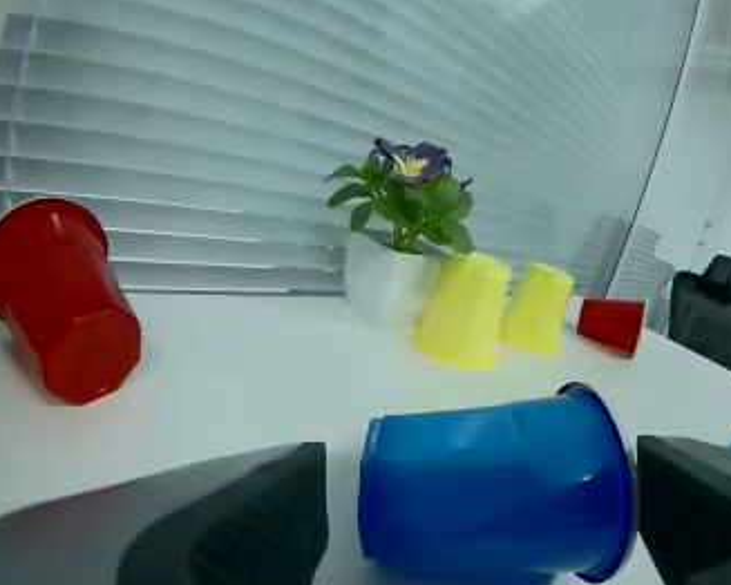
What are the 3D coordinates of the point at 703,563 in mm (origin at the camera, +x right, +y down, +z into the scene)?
(58, 56, 33)

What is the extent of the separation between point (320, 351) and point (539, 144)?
38.5cm

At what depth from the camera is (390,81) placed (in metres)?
0.28

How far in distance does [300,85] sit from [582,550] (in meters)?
0.32

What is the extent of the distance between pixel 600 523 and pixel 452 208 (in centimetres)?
20.7

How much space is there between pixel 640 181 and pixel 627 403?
618 mm

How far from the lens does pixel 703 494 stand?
0.04 metres

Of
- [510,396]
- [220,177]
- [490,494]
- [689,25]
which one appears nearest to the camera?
[490,494]

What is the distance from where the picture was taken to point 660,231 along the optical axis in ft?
2.46

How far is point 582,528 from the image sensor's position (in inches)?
2.63

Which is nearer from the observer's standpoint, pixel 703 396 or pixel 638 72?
pixel 703 396

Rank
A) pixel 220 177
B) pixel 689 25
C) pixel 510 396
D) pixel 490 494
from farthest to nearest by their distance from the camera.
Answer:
pixel 689 25 → pixel 220 177 → pixel 510 396 → pixel 490 494

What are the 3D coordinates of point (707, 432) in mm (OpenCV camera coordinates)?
(271, 128, 173)

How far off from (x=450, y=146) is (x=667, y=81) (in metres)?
0.62

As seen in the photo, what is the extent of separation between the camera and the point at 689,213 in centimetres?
87.7

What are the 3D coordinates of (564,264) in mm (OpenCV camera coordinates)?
(355, -51, 535)

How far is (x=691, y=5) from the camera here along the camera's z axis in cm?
37.0

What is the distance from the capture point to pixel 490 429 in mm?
93

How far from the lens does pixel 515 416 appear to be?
0.09 m

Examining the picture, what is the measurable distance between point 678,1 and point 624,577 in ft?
3.12

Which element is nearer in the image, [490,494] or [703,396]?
[490,494]

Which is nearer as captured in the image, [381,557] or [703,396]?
[381,557]

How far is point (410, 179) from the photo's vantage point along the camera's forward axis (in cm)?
21.5
